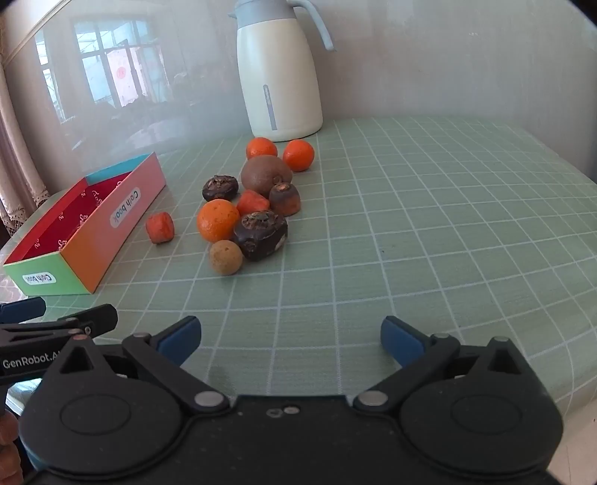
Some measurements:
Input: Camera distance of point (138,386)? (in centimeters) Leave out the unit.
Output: 5.4
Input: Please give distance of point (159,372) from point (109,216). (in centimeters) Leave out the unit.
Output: 28.6
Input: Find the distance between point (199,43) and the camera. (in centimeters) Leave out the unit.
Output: 41.8
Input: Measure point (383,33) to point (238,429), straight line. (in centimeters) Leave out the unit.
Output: 59.6
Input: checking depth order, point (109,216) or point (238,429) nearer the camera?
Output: point (238,429)
